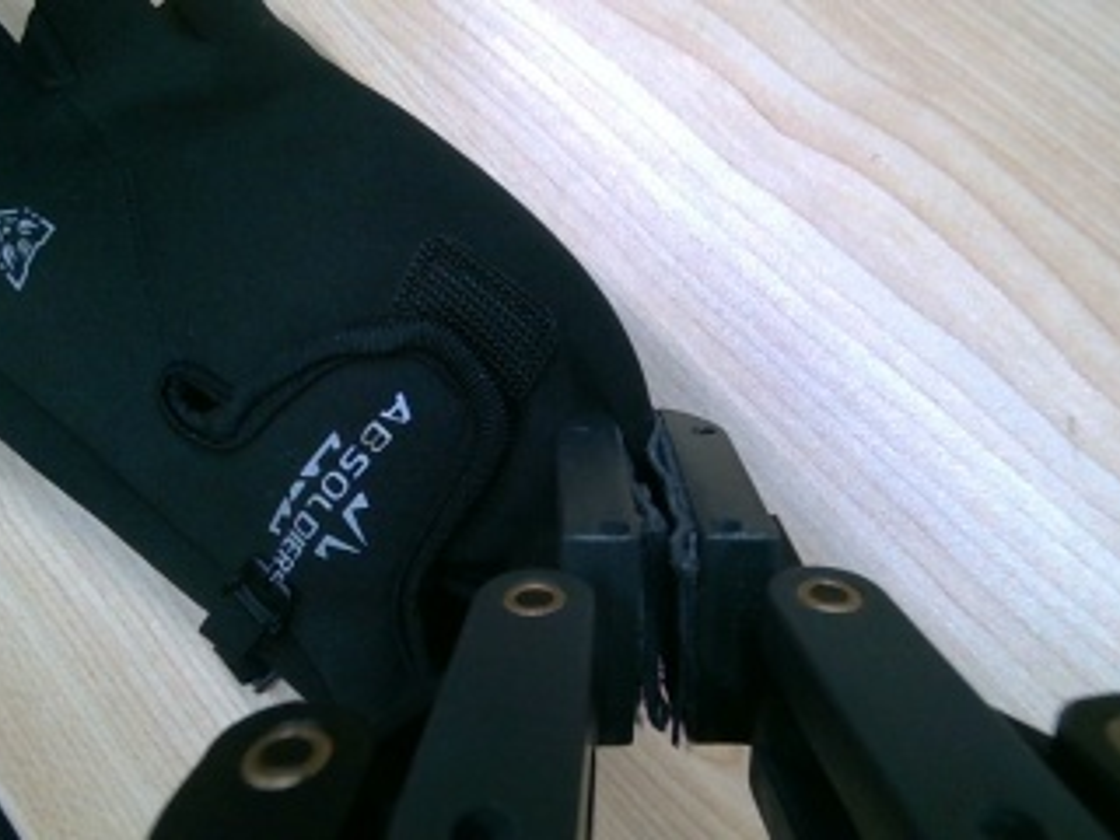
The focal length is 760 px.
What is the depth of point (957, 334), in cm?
17.3
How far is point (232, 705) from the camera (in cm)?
15.6
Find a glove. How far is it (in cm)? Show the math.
Pixel: (243, 306)
Edge pixels: (33, 464), (376, 99)
Size in the image = √((376 - 33)² + (464 - 99)²) = 501 px
Actual size ≈ 10.7 cm
Distance = focal length · actual size / size in the image = 760 · 10.7 / 501 = 16.2 cm
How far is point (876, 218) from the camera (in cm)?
18.0
